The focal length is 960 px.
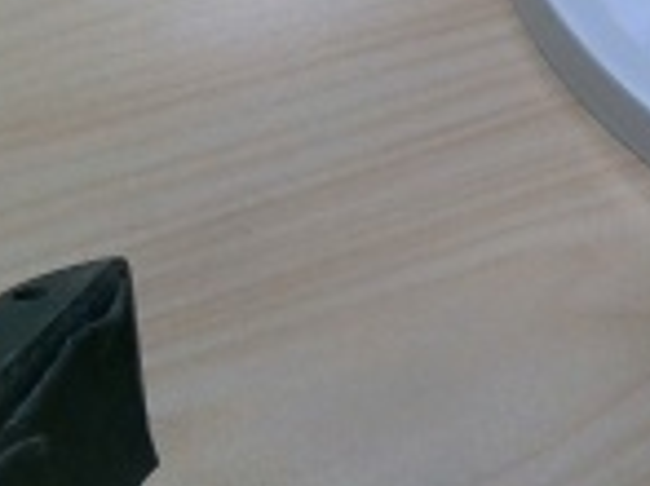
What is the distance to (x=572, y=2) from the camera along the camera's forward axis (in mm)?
195

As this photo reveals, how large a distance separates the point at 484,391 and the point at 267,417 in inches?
1.43

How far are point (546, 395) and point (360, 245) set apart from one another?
43mm

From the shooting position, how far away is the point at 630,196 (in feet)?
0.597

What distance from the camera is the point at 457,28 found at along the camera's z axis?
20.6 centimetres

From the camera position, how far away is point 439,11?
0.209 meters

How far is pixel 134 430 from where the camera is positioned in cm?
9.7

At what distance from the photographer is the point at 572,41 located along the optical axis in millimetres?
190

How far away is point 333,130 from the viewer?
191 millimetres

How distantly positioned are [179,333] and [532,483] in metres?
0.065

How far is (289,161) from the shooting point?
18.8 cm

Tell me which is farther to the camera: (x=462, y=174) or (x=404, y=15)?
(x=404, y=15)

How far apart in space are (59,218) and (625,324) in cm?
10.4

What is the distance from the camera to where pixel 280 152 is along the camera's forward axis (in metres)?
0.189

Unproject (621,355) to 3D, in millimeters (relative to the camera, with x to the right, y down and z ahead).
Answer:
(52, 20, 164)

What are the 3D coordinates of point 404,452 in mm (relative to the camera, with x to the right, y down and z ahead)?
(13, 34, 155)

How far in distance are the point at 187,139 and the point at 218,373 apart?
0.166 feet

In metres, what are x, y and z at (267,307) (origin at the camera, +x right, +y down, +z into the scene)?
(-0.009, 0.011, 0.171)

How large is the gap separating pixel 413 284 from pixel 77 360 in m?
0.095
